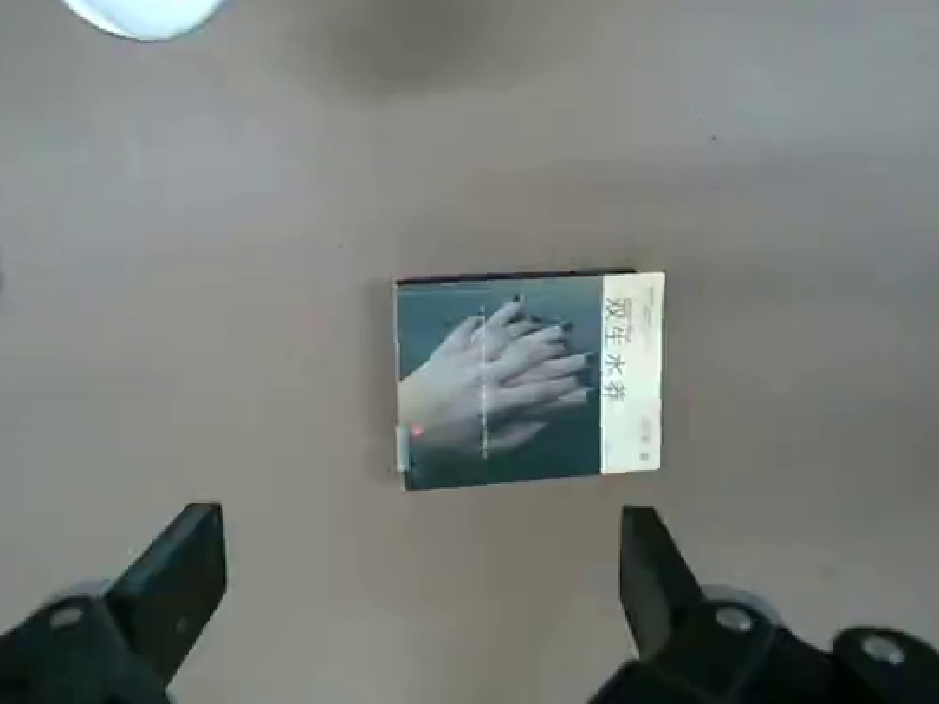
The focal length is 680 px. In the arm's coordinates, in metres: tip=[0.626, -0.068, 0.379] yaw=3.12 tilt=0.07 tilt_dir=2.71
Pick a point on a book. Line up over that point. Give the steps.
Book: at (531, 373)
Where the gripper would land: (429, 293)
Offset right in the image ≈ 0.077 m
Offset up in the image ≈ -0.066 m
Image right, in the arm's axes = (cos(yaw), sin(yaw)) = (cos(3.12), sin(3.12)) = (-1.000, 0.022)
Image up, in the arm's axes = (-sin(yaw), cos(yaw)) = (-0.022, -1.000)
Move = offset right × image right + offset up × image up = 0.077 × (-1.000, 0.022) + (-0.066) × (-0.022, -1.000) = (-0.076, 0.068) m
Target = tip + move = (0.626, -0.068) + (-0.076, 0.068) = (0.550, 0.000) m
Distance to move = √((-0.076)² + 0.068²) = 0.102 m
Lined up already (within 0.02 m)? 0.102 ≥ 0.02, so no
